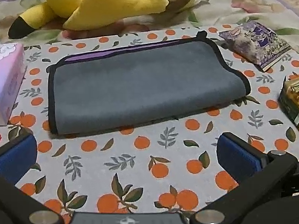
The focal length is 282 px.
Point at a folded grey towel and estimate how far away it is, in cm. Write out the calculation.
Pixel: (145, 86)
Edge pixels: (49, 100), (229, 66)
Span in the image = √((229 - 49)² + (100 - 66)²) = 183 px
Real span ≈ 30.0 cm
Distance from the camera = focal length × real span / span in the image = 282 × 30.0 / 183 = 46.2 cm
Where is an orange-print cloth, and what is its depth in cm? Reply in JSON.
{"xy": [126, 164], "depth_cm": 33.6}
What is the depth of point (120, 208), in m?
0.285
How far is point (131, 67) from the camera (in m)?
0.481
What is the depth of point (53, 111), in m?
0.376
